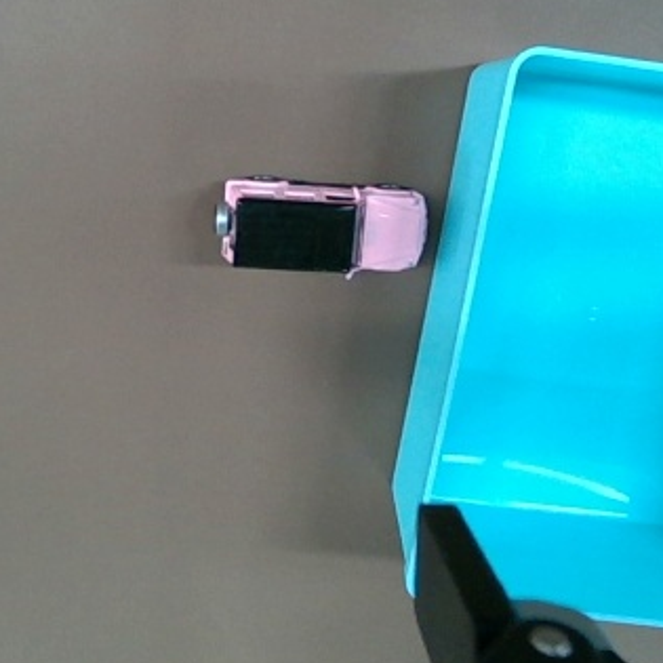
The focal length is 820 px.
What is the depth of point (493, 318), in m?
0.544
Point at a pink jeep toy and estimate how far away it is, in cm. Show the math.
Location: (272, 222)
Edge pixels: (215, 218), (423, 234)
Apparent span = √((423 − 215)² + (234 − 218)²) = 209 px
Actual span ≈ 12.7 cm
Depth = focal length × actual span / apparent span = 820 × 12.7 / 209 = 49.8 cm
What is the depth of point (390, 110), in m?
0.516
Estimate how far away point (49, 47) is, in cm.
50.5
